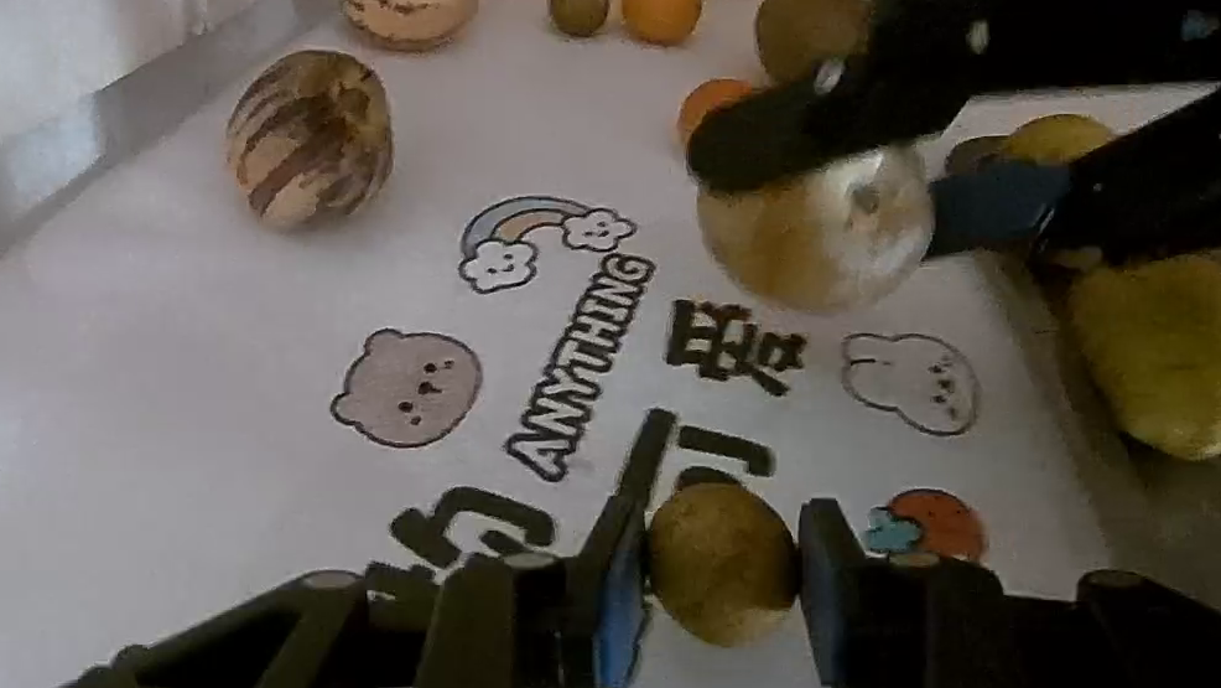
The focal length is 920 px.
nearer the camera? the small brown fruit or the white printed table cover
the small brown fruit
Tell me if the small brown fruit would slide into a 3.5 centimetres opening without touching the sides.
yep
